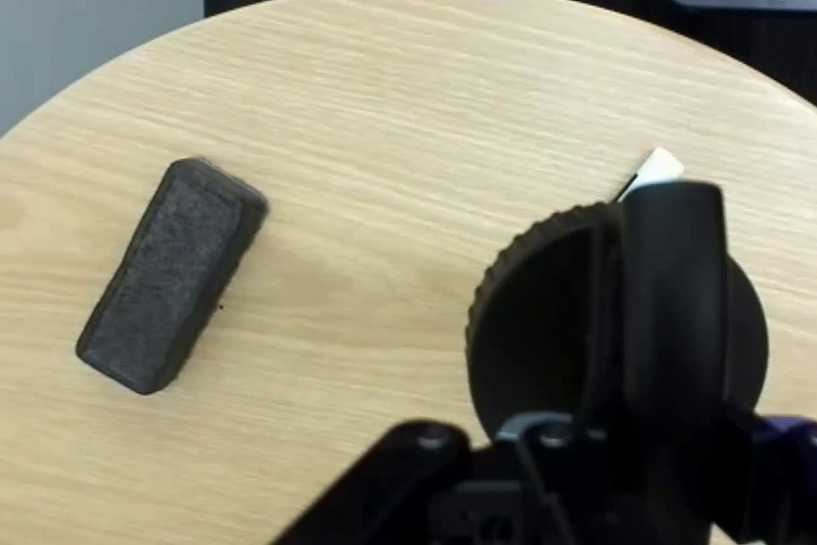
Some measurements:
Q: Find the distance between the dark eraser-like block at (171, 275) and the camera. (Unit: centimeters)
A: 42.0 centimeters
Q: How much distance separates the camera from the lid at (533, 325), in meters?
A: 0.187 meters
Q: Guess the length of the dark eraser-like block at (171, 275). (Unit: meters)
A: 0.129 meters
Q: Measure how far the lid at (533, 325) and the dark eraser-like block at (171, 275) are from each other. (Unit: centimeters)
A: 29.5 centimeters
